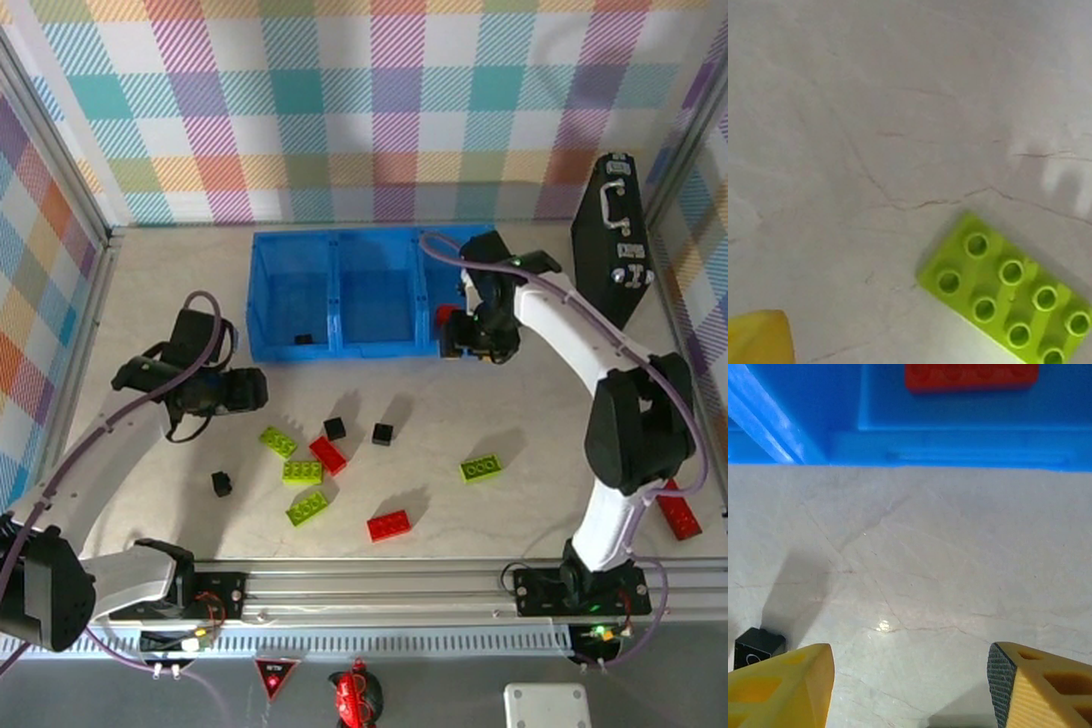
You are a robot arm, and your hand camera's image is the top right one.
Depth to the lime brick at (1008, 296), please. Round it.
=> 21 cm
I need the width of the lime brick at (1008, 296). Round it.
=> 3 cm
